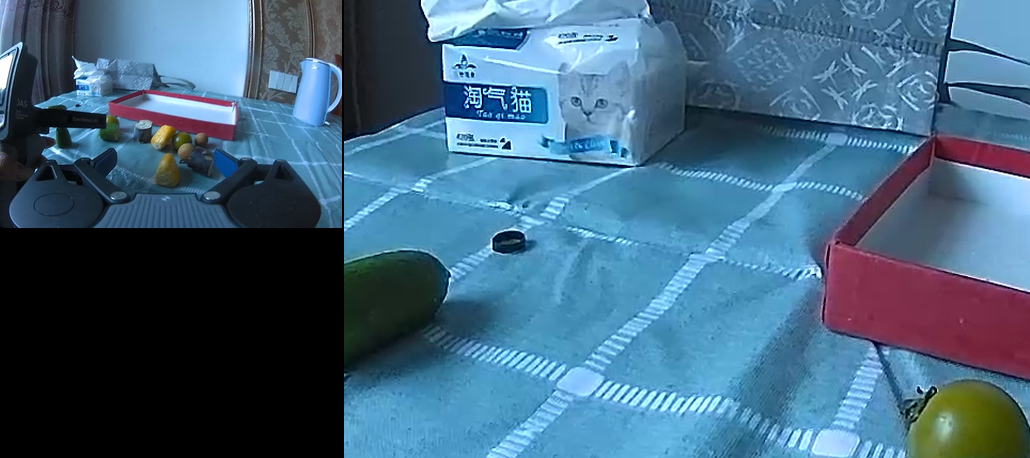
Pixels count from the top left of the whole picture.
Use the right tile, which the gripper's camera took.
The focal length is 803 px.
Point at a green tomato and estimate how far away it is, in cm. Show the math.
Location: (970, 427)
Opposite edges: (905, 441), (1024, 412)
Size in pixels = √((1024 - 905)² + (441 - 412)²) = 122 px
Real size ≈ 3.4 cm
Depth = focal length · real size / size in pixels = 803 · 3.4 / 122 = 22.4 cm
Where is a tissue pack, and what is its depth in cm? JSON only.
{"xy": [559, 88], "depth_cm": 43.0}
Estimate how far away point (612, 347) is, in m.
0.28
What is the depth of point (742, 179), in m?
0.45
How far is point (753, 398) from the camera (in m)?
0.26
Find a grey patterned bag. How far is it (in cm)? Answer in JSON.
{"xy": [805, 34], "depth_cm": 53.5}
